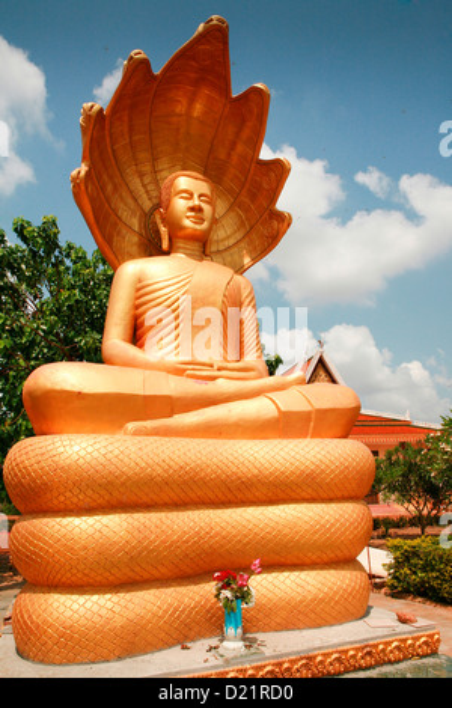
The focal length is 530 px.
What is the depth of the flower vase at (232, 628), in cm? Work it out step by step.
Endpoints: (235, 600), (235, 651)
Real size ≈ 36.7 cm
Size in pixels = 651 - 600 = 51 px
Depth = focal length * real size / size in pixels = 530 * 36.7 / 51 = 381.4 cm
